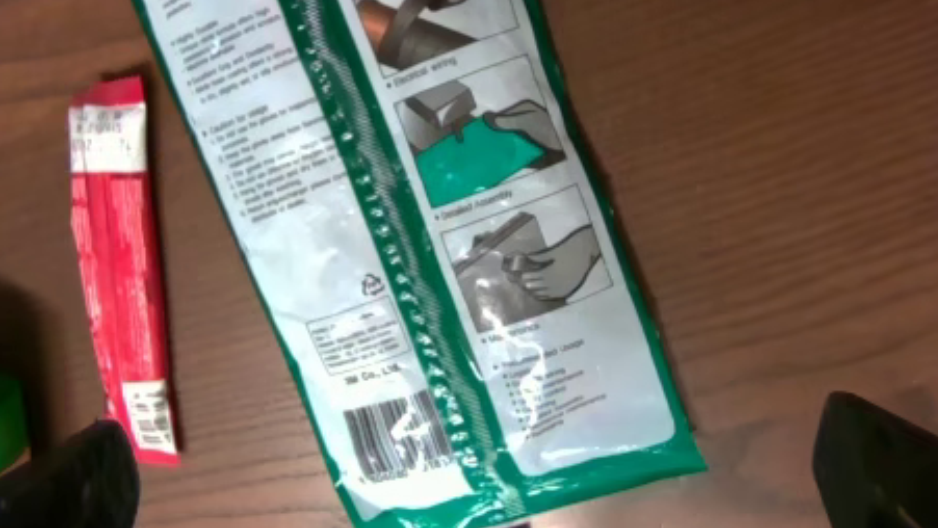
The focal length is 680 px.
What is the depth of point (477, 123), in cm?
22.8
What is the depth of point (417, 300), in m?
0.242
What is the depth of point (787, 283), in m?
0.246
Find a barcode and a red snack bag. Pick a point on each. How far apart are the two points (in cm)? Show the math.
Barcode: pixel (396, 431), depth ~ 25.4 cm
Red snack bag: pixel (111, 117), depth ~ 24.5 cm
Offset in the image plane ~ 15.6 cm
Depth offset = 25.4 - 24.5 = 0.9 cm
Straight-line distance = sqrt(offset in the image plane**2 + depth offset**2) = sqrt(15.6**2 + 0.9**2) = 15.6 cm
